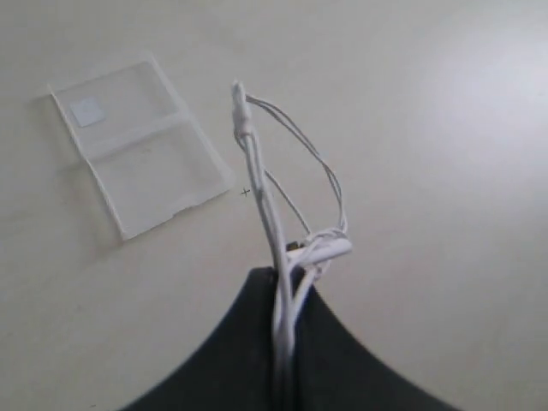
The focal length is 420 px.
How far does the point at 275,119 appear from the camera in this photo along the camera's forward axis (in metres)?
0.456

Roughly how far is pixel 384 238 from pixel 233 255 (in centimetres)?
14.6

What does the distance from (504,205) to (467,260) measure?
0.083 meters

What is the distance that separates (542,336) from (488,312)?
0.051 m

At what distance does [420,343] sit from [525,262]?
5.60 inches

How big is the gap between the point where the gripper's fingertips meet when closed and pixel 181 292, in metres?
0.256

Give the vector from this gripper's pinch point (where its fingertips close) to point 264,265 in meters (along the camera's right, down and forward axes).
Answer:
(-0.009, 0.039, 0.258)

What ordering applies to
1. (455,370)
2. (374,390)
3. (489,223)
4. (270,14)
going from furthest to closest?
1. (270,14)
2. (489,223)
3. (455,370)
4. (374,390)

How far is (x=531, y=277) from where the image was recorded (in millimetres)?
406

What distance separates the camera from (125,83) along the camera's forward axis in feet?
1.484

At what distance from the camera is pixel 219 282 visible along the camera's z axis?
0.364m

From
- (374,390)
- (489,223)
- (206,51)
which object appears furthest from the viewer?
(206,51)

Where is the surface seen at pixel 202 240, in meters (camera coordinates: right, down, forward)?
(-0.064, 0.049, 0.381)

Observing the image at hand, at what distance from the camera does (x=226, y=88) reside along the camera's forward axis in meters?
0.468

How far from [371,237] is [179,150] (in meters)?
0.207

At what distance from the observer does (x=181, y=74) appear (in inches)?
18.46

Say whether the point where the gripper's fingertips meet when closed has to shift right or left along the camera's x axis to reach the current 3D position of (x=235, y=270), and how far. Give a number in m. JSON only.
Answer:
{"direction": "left", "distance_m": 0.035}

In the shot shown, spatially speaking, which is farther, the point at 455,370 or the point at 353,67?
the point at 353,67

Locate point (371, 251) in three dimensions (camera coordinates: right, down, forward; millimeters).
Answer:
(93, 61, 397)

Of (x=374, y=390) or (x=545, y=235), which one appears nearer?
(x=374, y=390)

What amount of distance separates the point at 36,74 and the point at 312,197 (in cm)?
31.5

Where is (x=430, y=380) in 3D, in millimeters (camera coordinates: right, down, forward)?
(130, 160, 350)

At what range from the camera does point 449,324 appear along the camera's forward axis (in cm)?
37.4

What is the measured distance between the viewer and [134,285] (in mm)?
354

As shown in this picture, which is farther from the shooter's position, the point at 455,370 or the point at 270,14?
the point at 270,14

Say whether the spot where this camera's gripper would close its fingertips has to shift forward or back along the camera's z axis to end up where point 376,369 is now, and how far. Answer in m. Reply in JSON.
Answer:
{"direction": "back", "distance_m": 0.050}

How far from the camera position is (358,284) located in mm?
380
